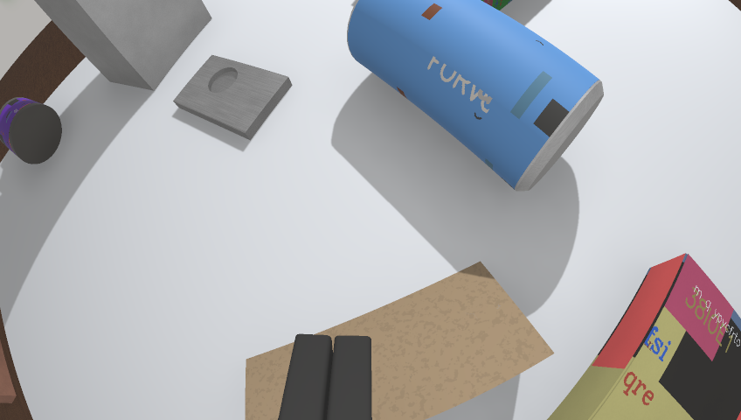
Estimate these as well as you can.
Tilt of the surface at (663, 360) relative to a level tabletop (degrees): 0
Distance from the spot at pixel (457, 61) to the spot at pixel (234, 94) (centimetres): 14.3
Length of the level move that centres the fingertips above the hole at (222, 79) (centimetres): 18.7
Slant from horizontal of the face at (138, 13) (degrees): 90
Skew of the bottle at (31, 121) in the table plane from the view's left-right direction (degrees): 21
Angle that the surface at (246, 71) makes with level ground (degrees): 0
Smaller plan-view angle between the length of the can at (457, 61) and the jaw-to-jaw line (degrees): 48
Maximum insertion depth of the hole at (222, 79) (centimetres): 0.4
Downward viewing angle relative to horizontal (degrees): 68
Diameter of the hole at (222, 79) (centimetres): 2.3
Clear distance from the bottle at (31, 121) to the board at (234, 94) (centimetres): 15.1
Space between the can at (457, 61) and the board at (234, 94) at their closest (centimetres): 4.6
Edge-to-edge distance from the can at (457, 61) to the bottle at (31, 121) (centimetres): 28.2
